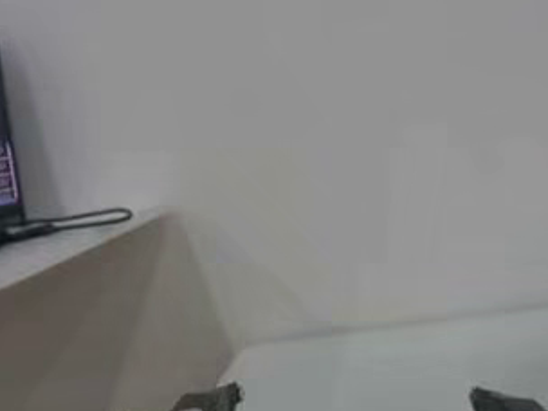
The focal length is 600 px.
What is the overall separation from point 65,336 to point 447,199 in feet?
1.853

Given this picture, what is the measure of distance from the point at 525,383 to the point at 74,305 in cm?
61.1

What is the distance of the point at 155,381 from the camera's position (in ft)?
2.762

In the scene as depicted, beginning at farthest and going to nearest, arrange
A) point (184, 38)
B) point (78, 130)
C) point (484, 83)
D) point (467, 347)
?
point (78, 130) → point (184, 38) → point (484, 83) → point (467, 347)

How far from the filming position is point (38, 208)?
845 millimetres

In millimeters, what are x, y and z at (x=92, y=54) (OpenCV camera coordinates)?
(-227, -189, 795)

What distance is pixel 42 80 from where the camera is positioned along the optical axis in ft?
2.686

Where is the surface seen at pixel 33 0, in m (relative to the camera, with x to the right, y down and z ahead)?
(-0.302, -0.257, 0.807)

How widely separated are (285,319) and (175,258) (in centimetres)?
16.8

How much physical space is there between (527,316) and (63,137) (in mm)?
630

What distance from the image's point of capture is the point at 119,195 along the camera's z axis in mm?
814

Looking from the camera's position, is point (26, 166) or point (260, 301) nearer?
point (260, 301)

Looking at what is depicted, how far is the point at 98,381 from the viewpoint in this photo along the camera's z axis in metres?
0.863

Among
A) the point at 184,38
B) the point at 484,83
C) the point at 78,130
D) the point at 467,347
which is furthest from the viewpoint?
the point at 78,130

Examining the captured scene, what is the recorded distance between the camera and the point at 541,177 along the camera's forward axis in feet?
2.199

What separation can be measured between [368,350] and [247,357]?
159 millimetres

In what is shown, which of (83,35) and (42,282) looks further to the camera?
(42,282)

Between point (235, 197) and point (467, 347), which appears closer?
point (467, 347)

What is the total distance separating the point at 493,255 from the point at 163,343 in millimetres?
459

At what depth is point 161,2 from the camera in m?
0.763

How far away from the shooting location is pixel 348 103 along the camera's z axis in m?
0.719

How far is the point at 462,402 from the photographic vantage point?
1.680ft

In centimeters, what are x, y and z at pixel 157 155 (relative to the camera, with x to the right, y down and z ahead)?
(-14.7, -6.2, 79.2)
